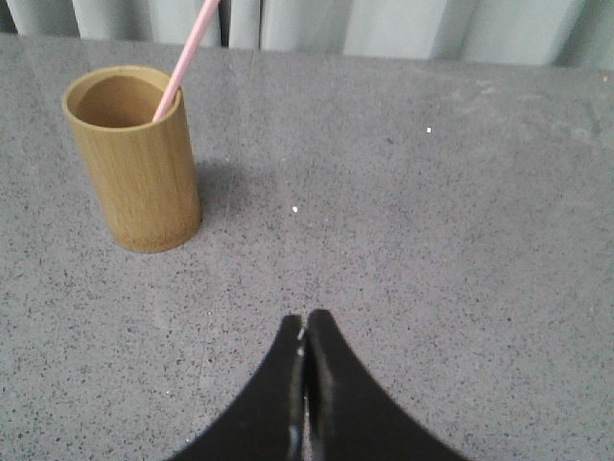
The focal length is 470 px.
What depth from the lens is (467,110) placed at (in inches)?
23.00

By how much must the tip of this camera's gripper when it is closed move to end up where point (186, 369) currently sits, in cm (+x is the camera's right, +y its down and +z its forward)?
(-8.6, 7.4, 21.9)

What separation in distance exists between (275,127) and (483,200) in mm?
236

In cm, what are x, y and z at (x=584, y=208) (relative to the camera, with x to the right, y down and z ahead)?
(28.1, -1.1, 47.7)

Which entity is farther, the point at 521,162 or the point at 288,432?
the point at 521,162

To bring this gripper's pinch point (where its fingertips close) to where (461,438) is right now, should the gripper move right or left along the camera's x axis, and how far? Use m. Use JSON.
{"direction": "right", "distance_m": 0.102}

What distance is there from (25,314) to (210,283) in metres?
0.136

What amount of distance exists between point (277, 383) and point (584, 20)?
76.1cm

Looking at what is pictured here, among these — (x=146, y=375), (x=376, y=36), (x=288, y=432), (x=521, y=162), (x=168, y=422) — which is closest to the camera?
(x=288, y=432)

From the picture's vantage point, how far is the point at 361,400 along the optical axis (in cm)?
7.6

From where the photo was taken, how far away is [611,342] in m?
0.374

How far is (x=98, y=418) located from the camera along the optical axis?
309 millimetres

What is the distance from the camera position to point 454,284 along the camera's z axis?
15.83 inches

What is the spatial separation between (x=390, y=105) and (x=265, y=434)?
1.815 feet

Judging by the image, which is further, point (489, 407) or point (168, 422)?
point (489, 407)

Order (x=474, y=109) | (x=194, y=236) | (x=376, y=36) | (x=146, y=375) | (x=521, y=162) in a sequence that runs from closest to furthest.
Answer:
1. (x=146, y=375)
2. (x=194, y=236)
3. (x=521, y=162)
4. (x=474, y=109)
5. (x=376, y=36)

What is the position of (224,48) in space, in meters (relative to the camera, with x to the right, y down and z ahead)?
(-0.109, -0.232, 0.645)

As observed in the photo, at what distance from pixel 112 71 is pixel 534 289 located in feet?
1.254

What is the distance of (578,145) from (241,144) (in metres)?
0.386

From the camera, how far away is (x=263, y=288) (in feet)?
1.264

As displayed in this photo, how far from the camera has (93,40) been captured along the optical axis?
0.634 m

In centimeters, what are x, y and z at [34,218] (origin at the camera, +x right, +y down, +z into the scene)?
(-23.7, -0.1, 41.9)

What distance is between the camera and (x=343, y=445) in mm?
64

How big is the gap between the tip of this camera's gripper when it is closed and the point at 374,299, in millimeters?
278

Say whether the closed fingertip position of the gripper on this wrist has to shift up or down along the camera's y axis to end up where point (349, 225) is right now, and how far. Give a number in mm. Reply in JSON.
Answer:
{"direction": "up", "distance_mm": 26}

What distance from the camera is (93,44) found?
2.054ft

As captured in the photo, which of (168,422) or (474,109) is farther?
(474,109)
